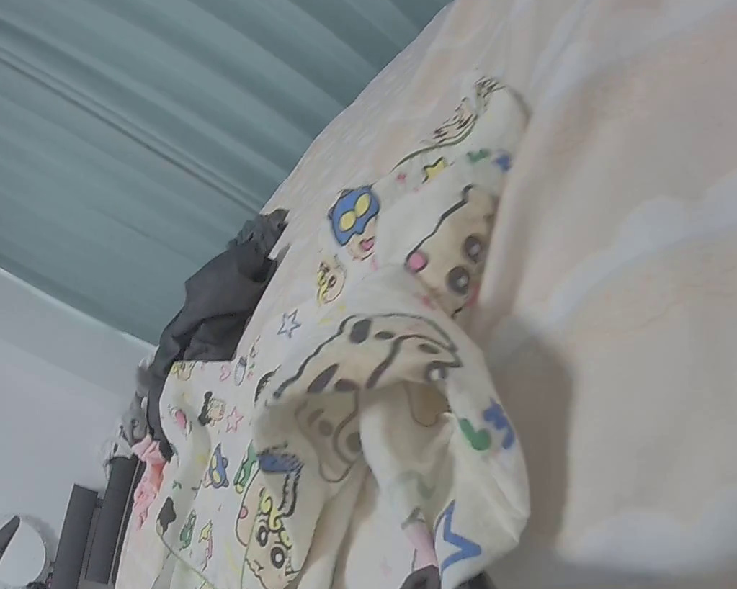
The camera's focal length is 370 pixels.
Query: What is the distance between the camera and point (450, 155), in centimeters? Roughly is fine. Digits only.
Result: 24
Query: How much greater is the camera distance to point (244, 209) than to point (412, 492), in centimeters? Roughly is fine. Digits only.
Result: 170
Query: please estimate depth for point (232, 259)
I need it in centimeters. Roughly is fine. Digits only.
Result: 53
